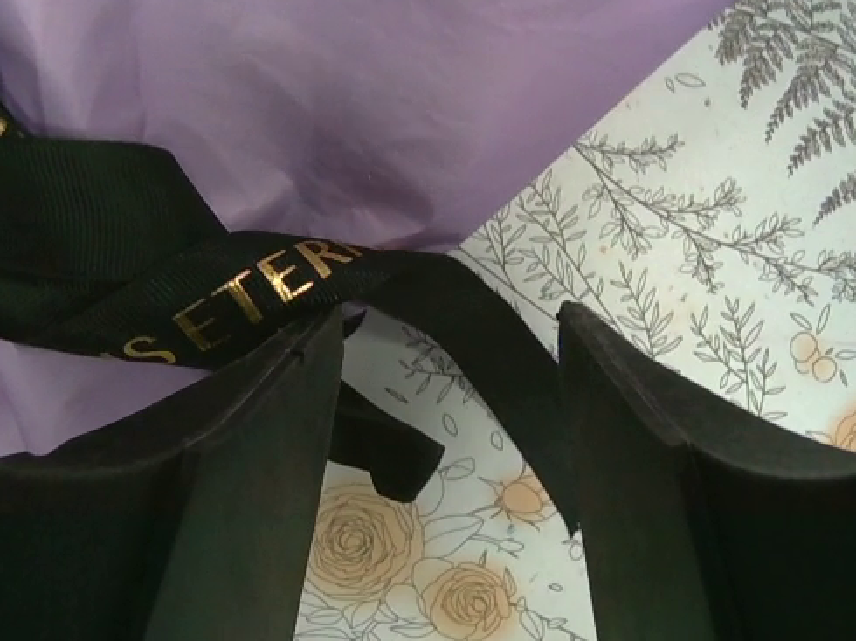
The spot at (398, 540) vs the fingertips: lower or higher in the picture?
In the picture, the spot at (398, 540) appears lower than the fingertips.
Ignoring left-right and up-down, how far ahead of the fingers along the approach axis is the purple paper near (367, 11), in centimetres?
3.2 centimeters in the pointing direction.
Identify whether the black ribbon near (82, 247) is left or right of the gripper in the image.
Should be left.
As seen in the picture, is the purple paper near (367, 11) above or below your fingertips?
The purple paper near (367, 11) appears above the fingertips in the picture.
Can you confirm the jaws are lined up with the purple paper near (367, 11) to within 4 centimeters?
No.
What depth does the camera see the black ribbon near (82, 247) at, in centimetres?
Maybe 11.8 centimeters.
